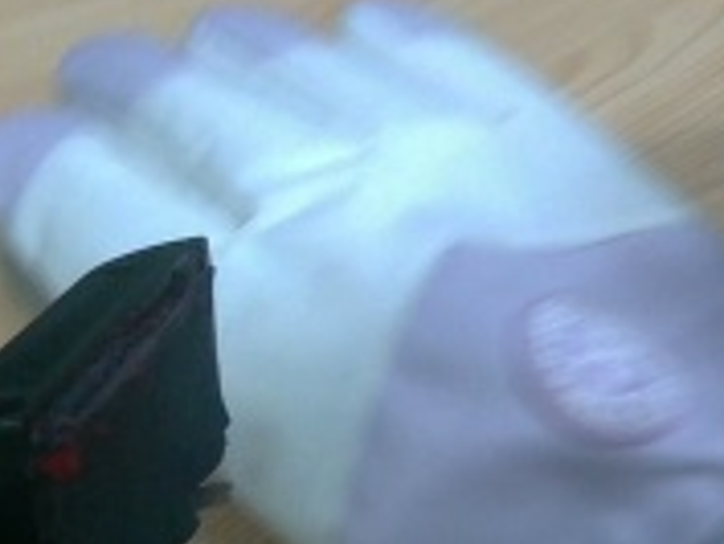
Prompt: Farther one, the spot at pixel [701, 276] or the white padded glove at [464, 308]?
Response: the spot at pixel [701, 276]

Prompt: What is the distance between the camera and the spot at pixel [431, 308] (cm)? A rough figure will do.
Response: 14 centimetres

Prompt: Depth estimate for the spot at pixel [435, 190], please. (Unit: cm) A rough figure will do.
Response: 16 centimetres

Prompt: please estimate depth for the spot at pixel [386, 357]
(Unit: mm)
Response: 142 millimetres

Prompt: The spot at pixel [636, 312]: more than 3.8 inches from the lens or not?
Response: yes

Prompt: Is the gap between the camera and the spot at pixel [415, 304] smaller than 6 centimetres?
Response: no

